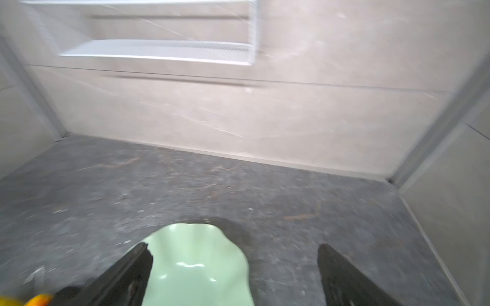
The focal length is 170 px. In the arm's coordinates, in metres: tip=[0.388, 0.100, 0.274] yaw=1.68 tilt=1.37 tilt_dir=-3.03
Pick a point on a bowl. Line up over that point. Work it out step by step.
Bowl: pixel (195, 265)
Spot straight below the gripper: below the image
Error right in the image ≈ -0.080 m
Error up in the image ≈ 0.087 m
Image right, in the arm's axes = (cos(yaw), sin(yaw)) = (cos(1.68), sin(1.68)) = (-0.109, 0.994)
Image up, in the arm's axes = (-sin(yaw), cos(yaw)) = (-0.994, -0.109)
Move = error right · image right + error up · image up = -0.080 · (-0.109, 0.994) + 0.087 · (-0.994, -0.109) = (-0.078, -0.089) m
Target = tip + move = (0.388, 0.100) + (-0.078, -0.089) = (0.310, 0.011) m
Distance to move = √((-0.078)² + (-0.089)²) = 0.118 m
Lined up already (within 0.02 m)? 0.118 ≥ 0.02, so no
